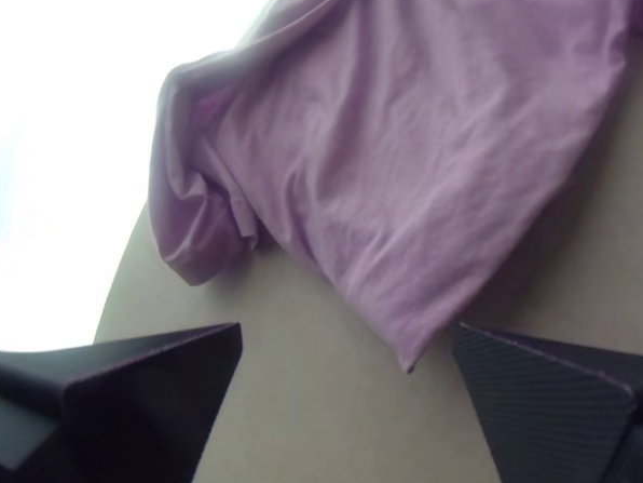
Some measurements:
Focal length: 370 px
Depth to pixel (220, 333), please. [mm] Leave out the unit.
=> 95
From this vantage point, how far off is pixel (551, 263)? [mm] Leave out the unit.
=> 136
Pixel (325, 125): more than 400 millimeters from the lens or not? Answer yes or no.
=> no
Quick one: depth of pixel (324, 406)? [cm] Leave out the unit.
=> 18
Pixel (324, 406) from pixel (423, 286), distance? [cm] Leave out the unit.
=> 9
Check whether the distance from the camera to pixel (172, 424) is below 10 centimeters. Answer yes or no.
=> yes
